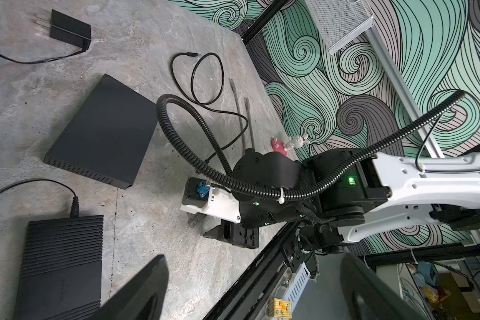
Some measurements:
### If the gripper ignored the item closer to the image's top edge, which of the plug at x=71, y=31 or the black power lead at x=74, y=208 would it pick?
The black power lead

### Which direction, left or right, do you sweep the black power lead to get it farther from the gripper, as the camera sees it?
Left

### If the plug were slid straight up to the top edge of the photo, would it still be in the right half?
No

